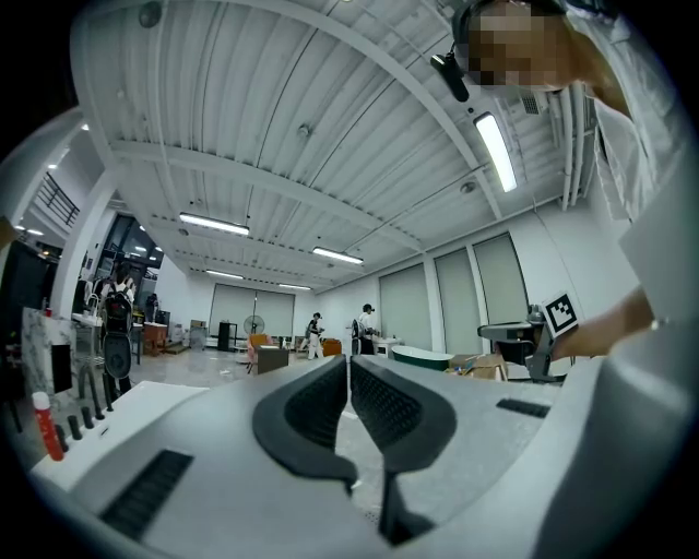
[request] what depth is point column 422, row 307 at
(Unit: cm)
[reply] 367.7 cm
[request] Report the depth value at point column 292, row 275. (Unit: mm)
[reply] 5692 mm
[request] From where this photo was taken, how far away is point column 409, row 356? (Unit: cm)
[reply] 275.1 cm
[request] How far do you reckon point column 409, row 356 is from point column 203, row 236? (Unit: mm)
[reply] 4723 mm
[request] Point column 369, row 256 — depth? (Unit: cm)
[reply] 430.9 cm
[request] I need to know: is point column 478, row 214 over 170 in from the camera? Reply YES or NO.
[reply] NO
